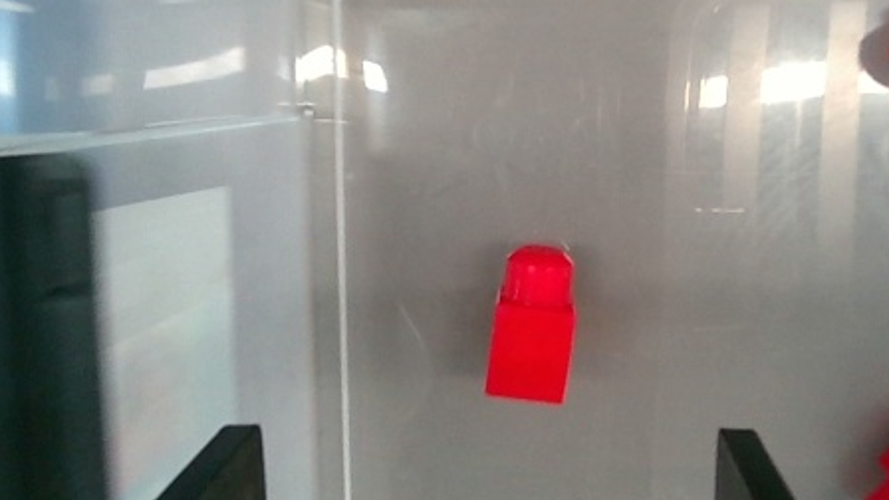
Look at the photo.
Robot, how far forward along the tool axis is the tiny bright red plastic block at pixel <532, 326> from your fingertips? 132 mm from the fingertips.
